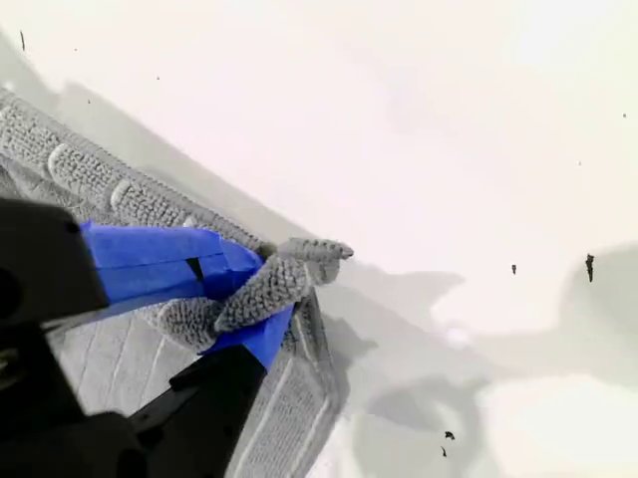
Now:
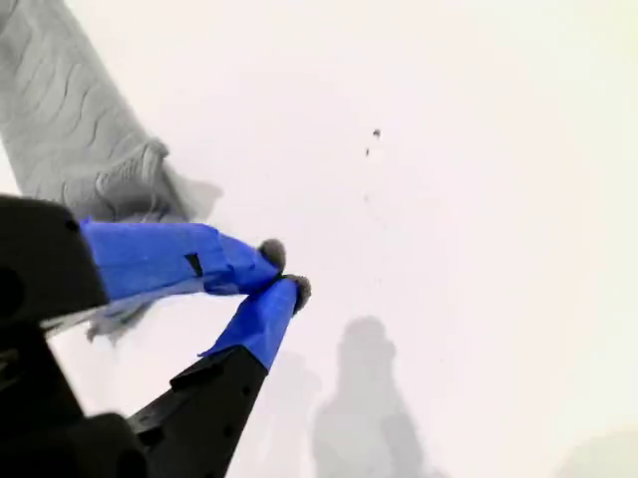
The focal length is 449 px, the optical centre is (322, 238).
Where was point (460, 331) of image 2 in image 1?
out of view
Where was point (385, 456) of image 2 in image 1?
out of view
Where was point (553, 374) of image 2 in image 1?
out of view
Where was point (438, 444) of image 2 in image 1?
out of view
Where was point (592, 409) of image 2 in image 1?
out of view
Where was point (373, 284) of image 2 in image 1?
out of view
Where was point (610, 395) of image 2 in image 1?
out of view
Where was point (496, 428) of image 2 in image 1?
out of view
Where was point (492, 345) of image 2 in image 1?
out of view
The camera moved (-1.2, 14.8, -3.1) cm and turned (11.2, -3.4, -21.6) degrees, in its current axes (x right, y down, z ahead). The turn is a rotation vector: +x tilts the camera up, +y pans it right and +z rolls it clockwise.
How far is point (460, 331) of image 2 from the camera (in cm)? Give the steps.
Same point in image 1: out of view, so can't triangulate
Estimated depth ≈ 18.2 cm
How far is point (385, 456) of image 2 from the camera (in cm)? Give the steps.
Same point in image 1: out of view, so can't triangulate
Estimated depth ≈ 19.2 cm
